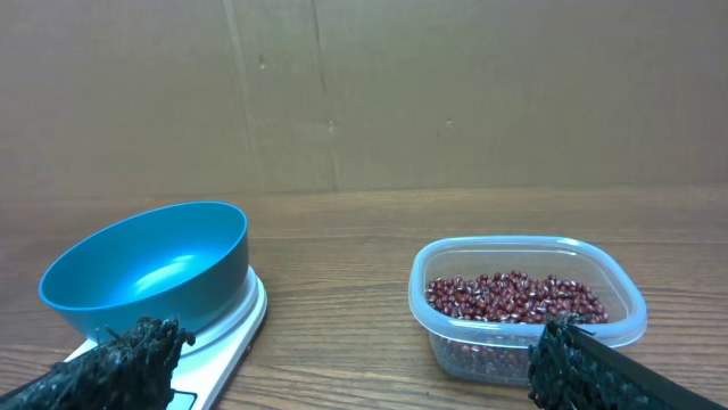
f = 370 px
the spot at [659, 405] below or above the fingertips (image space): below
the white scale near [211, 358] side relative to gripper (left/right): left
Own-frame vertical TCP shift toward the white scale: down
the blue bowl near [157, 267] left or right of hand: left
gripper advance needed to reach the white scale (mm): 153
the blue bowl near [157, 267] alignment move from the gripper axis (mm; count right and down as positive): -221, 156
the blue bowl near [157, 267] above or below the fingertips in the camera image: above
